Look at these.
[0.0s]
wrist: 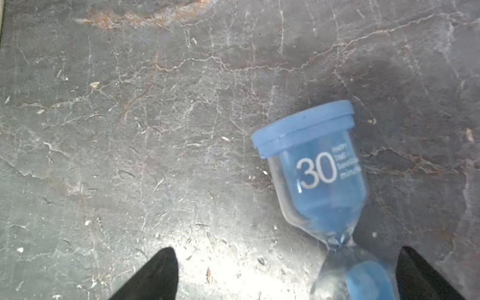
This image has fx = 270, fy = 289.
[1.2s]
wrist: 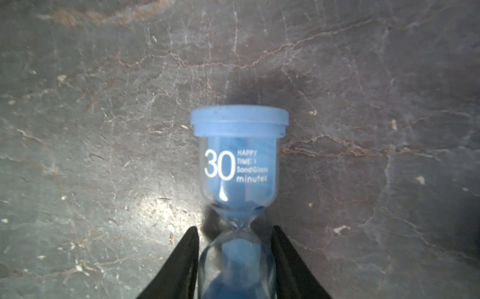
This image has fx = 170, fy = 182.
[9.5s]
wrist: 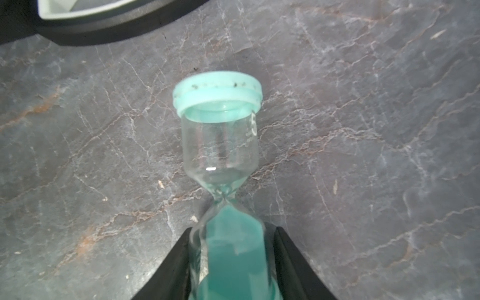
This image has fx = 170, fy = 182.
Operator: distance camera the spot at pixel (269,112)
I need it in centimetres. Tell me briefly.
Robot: Estimated at 10.4 centimeters.
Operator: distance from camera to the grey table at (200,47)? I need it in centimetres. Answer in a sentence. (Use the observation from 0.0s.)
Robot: The grey table at (200,47) sits about 15.7 centimeters away.
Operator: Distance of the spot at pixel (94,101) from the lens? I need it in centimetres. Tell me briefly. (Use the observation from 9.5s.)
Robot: Depth: 12.0 centimeters.
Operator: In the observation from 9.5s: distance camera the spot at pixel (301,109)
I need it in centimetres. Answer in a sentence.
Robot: It's about 10.2 centimeters away.
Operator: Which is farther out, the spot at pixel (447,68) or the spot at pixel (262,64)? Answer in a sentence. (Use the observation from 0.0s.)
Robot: The spot at pixel (262,64) is the farther one.
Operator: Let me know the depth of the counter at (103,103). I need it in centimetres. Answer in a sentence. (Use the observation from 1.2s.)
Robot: The counter at (103,103) sits about 11.4 centimeters away.
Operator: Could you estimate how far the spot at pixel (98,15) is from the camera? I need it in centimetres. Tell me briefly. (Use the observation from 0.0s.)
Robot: Roughly 18.8 centimeters.
